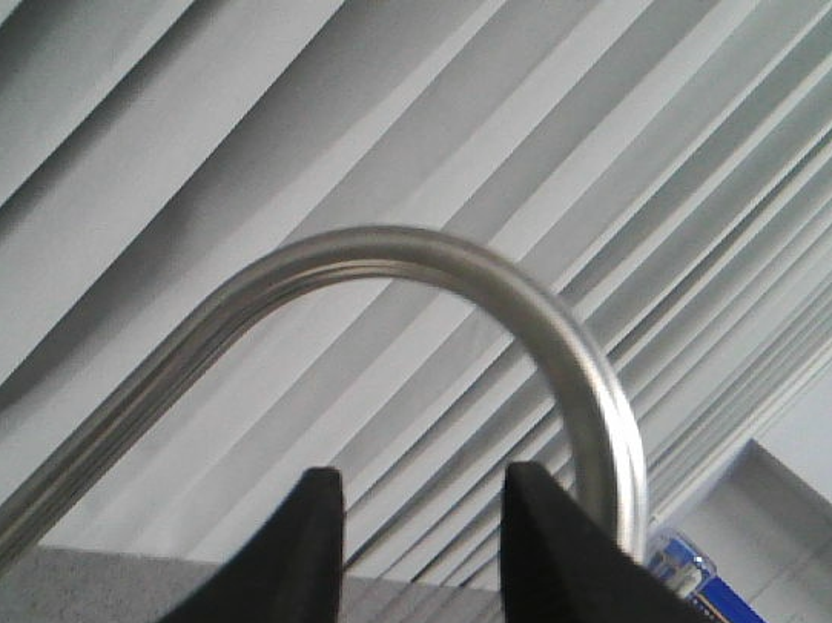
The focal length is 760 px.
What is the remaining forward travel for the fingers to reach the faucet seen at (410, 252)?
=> Approximately 0.181 meters.
